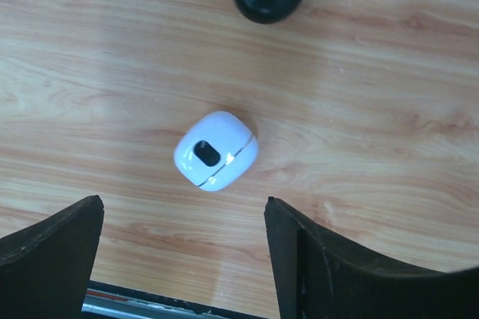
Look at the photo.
Question: What side-to-side motion aligns the claw with the white charging case near column 216, row 149? A rough figure will do. Write numbers in words.
Answer: right: twenty-one millimetres

